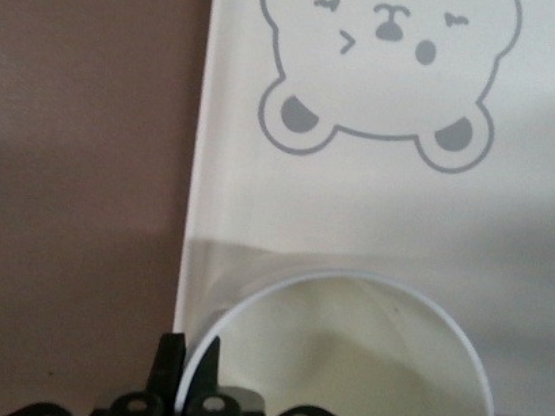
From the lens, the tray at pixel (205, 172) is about 0.204 m away.
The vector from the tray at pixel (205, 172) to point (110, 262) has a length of 0.053 m.
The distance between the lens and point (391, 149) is 0.214 m.
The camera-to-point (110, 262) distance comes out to 0.207 m.
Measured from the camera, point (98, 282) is 0.207 m away.
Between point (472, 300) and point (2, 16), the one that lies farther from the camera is point (472, 300).
